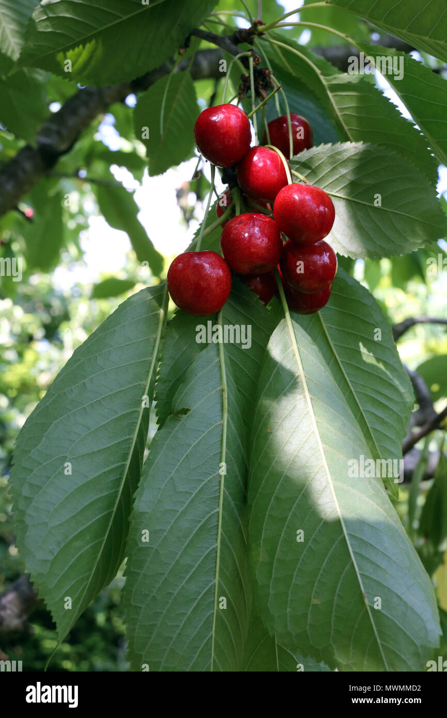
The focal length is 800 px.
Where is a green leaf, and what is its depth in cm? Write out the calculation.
Position in the image: (196, 510)
Edge pixels: (173, 668), (236, 286)
Apparent size = sqrt((236 - 173)^2 + (668 - 286)^2) = 387 px
True size: about 13.3 cm
Depth = focal length * true size / apparent size = 800 * 13.3 / 387 = 27.5 cm
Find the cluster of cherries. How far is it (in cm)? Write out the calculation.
Position in the image: (259, 228)
Edge pixels: (237, 107), (265, 303)
Apparent size = sqrt((265 - 237)^2 + (303 - 107)^2) = 198 px
True size: about 7.3 cm
Depth = focal length * true size / apparent size = 800 * 7.3 / 198 = 29.5 cm
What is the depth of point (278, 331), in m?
0.305
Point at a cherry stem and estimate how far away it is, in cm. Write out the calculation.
Position in the image: (207, 208)
Edge pixels: (197, 251), (214, 165)
Apparent size = sqrt((214 - 197)^2 + (251 - 165)^2) = 88 px
True size: about 3.5 cm
Depth = focal length * true size / apparent size = 800 * 3.5 / 88 = 31.8 cm
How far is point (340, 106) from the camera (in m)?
0.364
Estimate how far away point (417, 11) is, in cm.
32.4
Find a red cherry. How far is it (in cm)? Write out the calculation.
Position in the image: (200, 282)
Edge pixels: (191, 252), (207, 316)
Apparent size = sqrt((207 - 191)^2 + (316 - 252)^2) = 66 px
True size: about 2.4 cm
Depth = focal length * true size / apparent size = 800 * 2.4 / 66 = 29.1 cm
